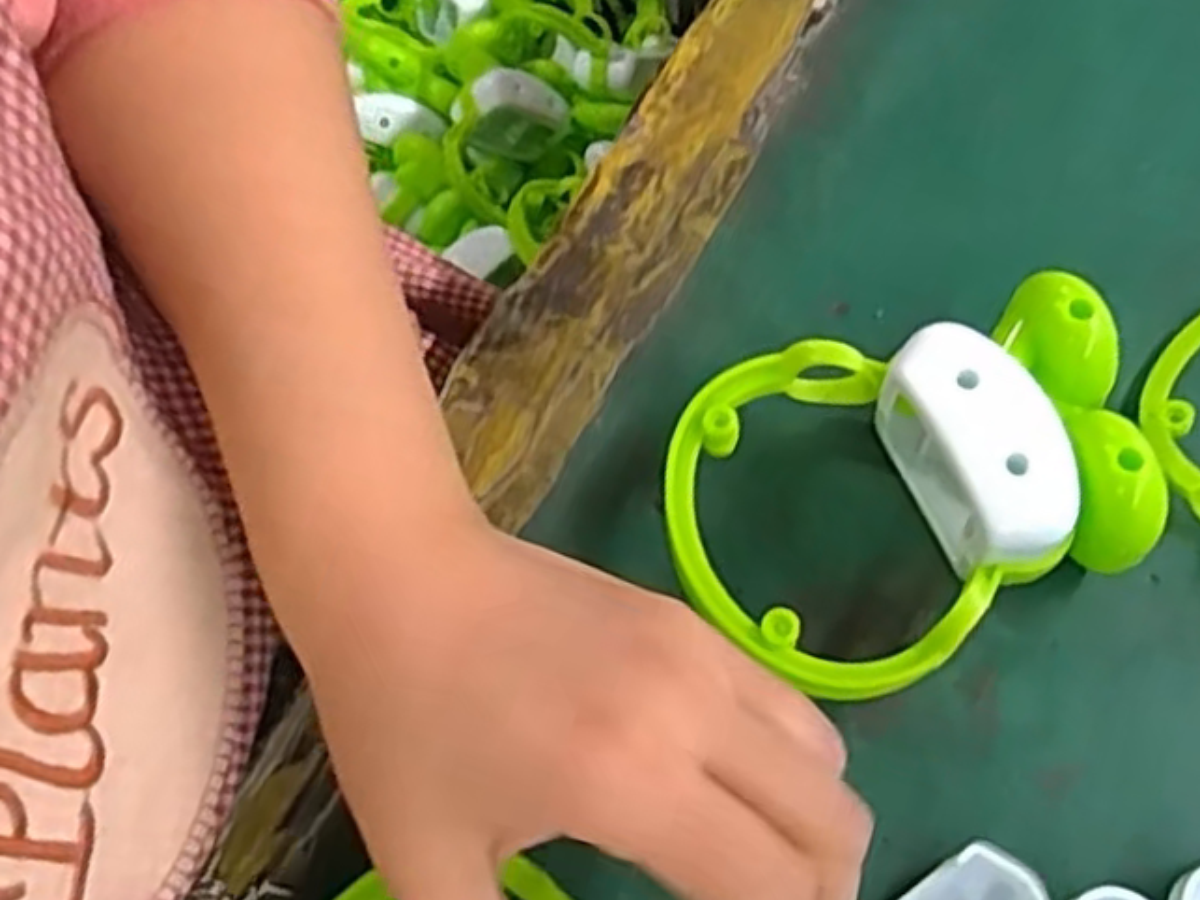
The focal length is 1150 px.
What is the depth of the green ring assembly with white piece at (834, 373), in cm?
31.6
